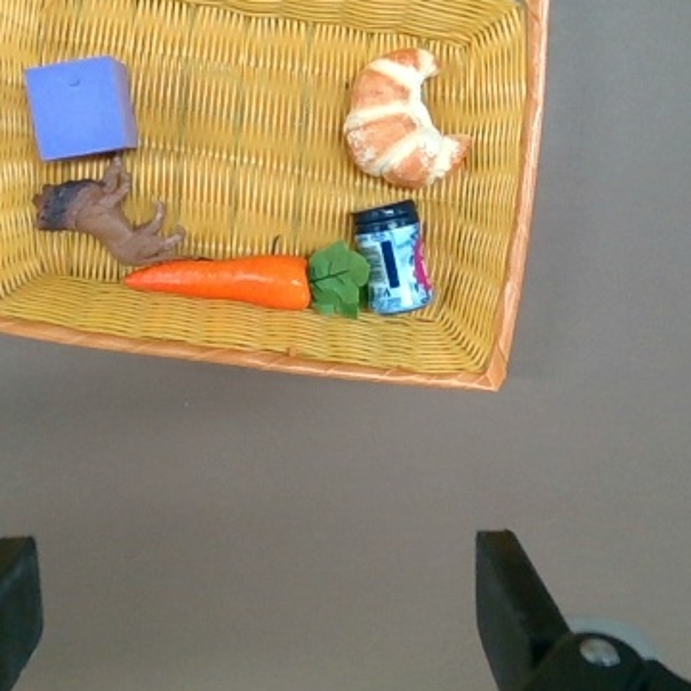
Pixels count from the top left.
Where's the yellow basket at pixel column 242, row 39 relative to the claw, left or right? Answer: Left
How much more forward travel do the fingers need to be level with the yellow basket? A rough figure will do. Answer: 41cm
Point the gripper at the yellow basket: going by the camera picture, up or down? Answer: Up
